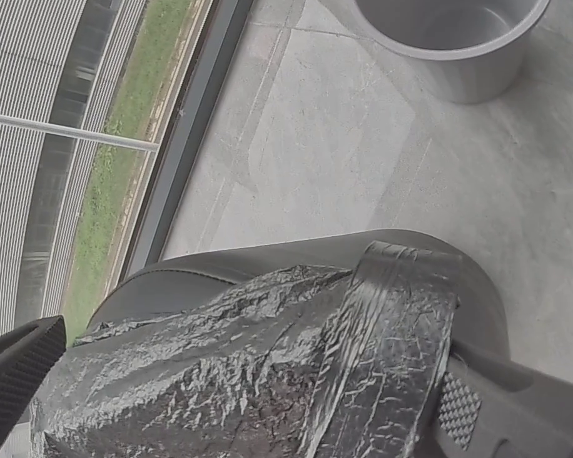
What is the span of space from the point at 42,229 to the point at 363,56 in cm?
78.6

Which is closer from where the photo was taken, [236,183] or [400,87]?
[400,87]

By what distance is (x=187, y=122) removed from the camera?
732 millimetres

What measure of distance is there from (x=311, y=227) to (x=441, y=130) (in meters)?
0.280

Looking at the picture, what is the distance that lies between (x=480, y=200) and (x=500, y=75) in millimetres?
190

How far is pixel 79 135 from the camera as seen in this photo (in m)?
0.576

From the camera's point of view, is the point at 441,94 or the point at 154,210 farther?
the point at 154,210

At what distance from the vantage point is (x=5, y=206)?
20.50 inches

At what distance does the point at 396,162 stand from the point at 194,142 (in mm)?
479

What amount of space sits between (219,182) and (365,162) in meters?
0.339

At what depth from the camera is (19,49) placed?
39.3cm

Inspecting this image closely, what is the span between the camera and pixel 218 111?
2.418ft

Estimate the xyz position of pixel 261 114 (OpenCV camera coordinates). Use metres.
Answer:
(-0.050, -0.246, 0.672)

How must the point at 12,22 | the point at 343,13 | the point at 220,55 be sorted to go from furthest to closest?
the point at 220,55 → the point at 343,13 → the point at 12,22

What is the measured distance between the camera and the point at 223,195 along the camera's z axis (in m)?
0.730

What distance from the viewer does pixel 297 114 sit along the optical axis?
0.625 metres

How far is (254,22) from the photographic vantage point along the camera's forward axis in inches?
26.42

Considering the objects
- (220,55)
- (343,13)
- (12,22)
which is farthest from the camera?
(220,55)

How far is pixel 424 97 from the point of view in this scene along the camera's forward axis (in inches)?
19.78

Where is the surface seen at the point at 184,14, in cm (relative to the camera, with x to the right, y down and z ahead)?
(-22.5, -50.4, 62.6)

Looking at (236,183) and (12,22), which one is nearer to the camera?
(12,22)

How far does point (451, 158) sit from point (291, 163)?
11.50 inches

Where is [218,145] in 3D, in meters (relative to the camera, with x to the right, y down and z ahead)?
(-0.159, -0.195, 0.736)
